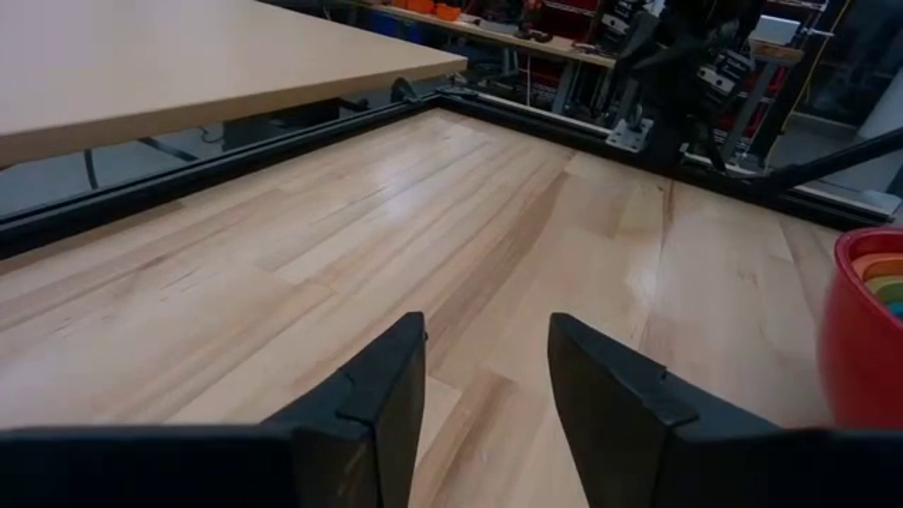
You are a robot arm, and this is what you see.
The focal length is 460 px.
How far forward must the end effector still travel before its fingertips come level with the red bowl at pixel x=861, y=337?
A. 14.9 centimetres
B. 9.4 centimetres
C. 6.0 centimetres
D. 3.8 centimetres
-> B
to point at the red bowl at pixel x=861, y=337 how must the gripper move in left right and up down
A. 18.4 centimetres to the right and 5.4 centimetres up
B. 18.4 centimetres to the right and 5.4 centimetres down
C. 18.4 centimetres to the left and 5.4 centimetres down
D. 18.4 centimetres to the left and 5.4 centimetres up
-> B
